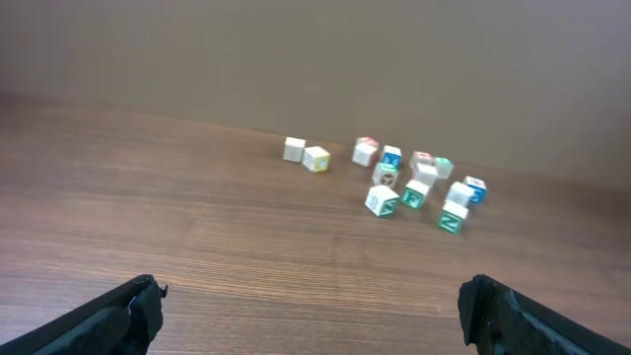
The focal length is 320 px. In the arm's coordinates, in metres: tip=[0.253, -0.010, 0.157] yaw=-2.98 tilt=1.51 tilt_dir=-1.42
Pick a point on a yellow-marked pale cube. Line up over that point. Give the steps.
Yellow-marked pale cube: at (316, 157)
Spot straight below the gripper: below the image
Gap right in the image ≈ 0.026 m
Gap up in the image ≈ 0.398 m
Image right, in the arm's axes = (cos(yaw), sin(yaw)) = (cos(-2.98), sin(-2.98)) = (-0.987, -0.161)
Image up, in the arm's axes = (-sin(yaw), cos(yaw)) = (0.161, -0.987)
Move = gap right · image right + gap up · image up = 0.026 · (-0.987, -0.161) + 0.398 · (0.161, -0.987) = (0.038, -0.397) m
Goal = tip + move = (0.253, -0.010) + (0.038, -0.397) = (0.291, -0.407) m
Distance to move = √(0.038² + (-0.397)²) = 0.399 m
Lined up already (within 0.02 m)? 0.399 ≥ 0.02, so no
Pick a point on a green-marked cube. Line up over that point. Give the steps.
Green-marked cube: at (455, 213)
Spot straight below the gripper: below the image
Gap right in the image ≈ 0.219 m
Gap up in the image ≈ 0.291 m
Image right, in the arm's axes = (cos(yaw), sin(yaw)) = (cos(-2.98), sin(-2.98)) = (-0.987, -0.161)
Image up, in the arm's axes = (-sin(yaw), cos(yaw)) = (0.161, -0.987)
Move = gap right · image right + gap up · image up = 0.219 · (-0.987, -0.161) + 0.291 · (0.161, -0.987) = (-0.169, -0.322) m
Goal = tip + move = (0.253, -0.010) + (-0.169, -0.322) = (0.084, -0.332) m
Distance to move = √((-0.169)² + (-0.322)²) = 0.364 m
Lined up already (within 0.02 m)? 0.364 ≥ 0.02, so no
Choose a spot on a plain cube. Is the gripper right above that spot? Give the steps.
Plain cube: at (382, 198)
Spot straight below the gripper: below the image
Gap right in the image ≈ 0.117 m
Gap up in the image ≈ 0.302 m
Image right, in the arm's axes = (cos(yaw), sin(yaw)) = (cos(-2.98), sin(-2.98)) = (-0.987, -0.161)
Image up, in the arm's axes = (-sin(yaw), cos(yaw)) = (0.161, -0.987)
Move = gap right · image right + gap up · image up = 0.117 · (-0.987, -0.161) + 0.302 · (0.161, -0.987) = (-0.067, -0.317) m
Goal = tip + move = (0.253, -0.010) + (-0.067, -0.317) = (0.186, -0.327) m
Distance to move = √((-0.067)² + (-0.317)²) = 0.324 m
Lined up (within 0.02 m)? 0.324 ≥ 0.02, so no
